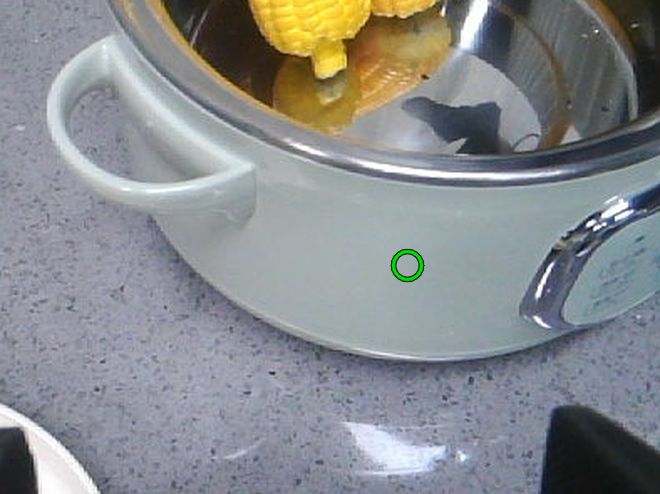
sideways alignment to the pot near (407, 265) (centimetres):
3.8 right
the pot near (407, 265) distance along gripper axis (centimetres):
13.7
